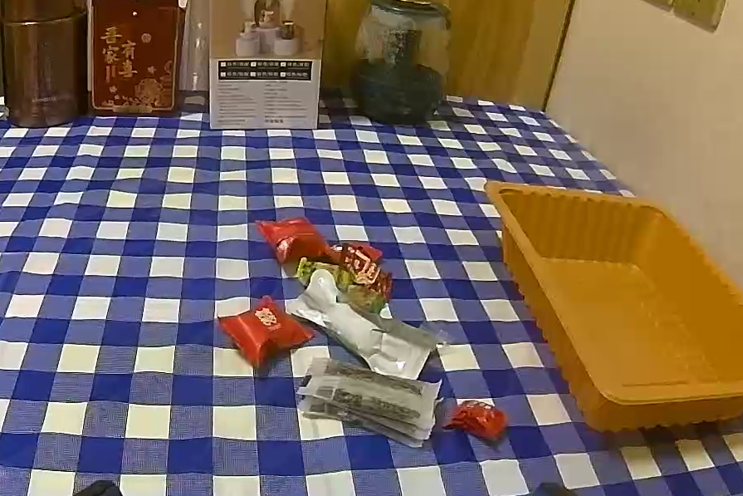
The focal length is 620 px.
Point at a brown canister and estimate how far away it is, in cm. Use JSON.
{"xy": [44, 48], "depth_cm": 62.4}
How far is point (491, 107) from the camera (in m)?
0.88
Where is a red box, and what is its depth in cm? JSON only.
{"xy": [138, 52], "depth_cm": 66.6}
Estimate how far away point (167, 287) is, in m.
0.48
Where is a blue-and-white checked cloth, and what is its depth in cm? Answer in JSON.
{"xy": [96, 310], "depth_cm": 44.9}
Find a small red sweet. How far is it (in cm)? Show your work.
Position in the image: (478, 419)
Opposite edges: (455, 411), (505, 428)
Span in the image = √((505 − 455)² + (428 − 411)²) = 53 px
True span ≈ 3.4 cm
Distance from the camera = focal length × true span ÷ span in the image = 620 × 3.4 ÷ 53 = 39.8 cm
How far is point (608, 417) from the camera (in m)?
0.39
